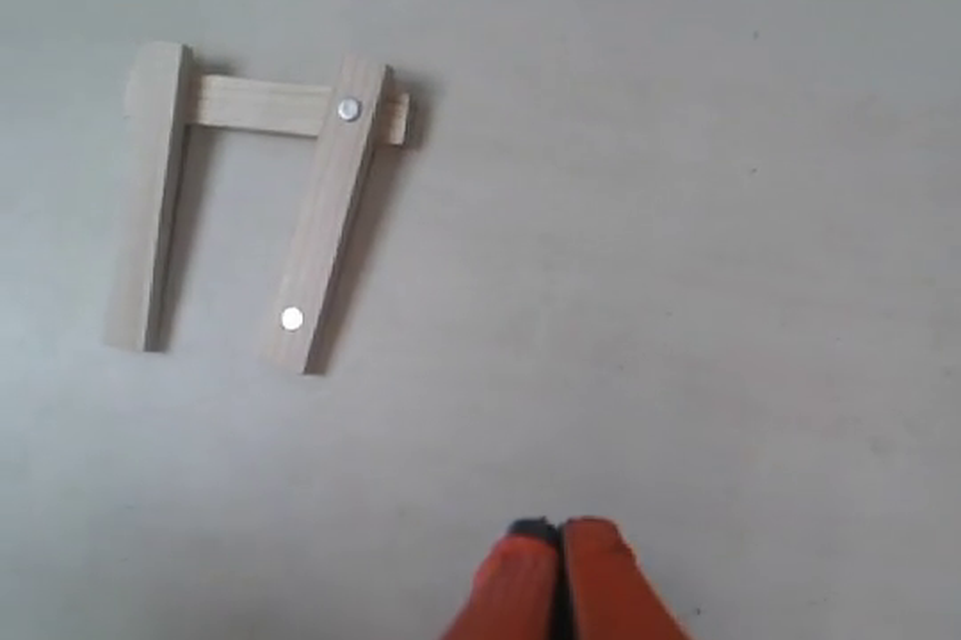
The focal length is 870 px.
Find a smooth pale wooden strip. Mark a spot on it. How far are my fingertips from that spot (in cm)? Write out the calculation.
Where the fingertips would meet: pixel (563, 584), depth ≈ 12.0 cm
Smooth pale wooden strip: pixel (161, 77), depth ≈ 31.4 cm
Ahead = object depth - fingertip depth = 31.4 - 12.0 = 19.4 cm
Right of the fingertips ≈ -14.4 cm
Down from the fingertips ≈ -12.9 cm
Distance = √(ahead² + right² + down²) = √(19.4² + (-14.4)² + (-12.9)²) = 27.4 cm
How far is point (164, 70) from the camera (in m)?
0.314
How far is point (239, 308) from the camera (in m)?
0.316
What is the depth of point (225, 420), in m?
0.313
